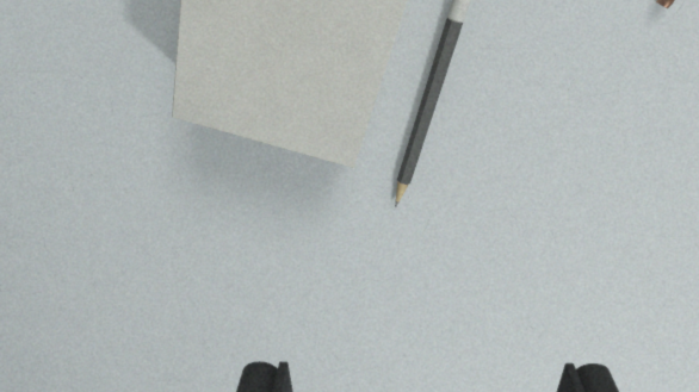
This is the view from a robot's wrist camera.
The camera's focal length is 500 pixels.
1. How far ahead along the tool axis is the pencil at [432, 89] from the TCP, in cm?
22.5 centimeters.
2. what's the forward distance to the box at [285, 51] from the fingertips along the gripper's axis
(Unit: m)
0.177 meters.
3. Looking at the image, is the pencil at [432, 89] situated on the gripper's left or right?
Right.
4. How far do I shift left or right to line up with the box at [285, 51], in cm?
Left by 6.4 centimeters.
